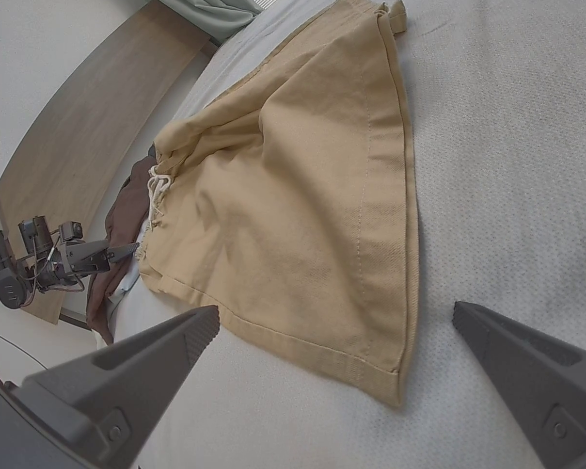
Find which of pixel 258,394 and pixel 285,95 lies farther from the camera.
pixel 285,95
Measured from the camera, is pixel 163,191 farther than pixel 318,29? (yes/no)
yes
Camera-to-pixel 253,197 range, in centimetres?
18.1 cm
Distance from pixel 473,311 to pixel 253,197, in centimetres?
15.1 cm
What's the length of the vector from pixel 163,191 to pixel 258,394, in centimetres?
36.0 cm
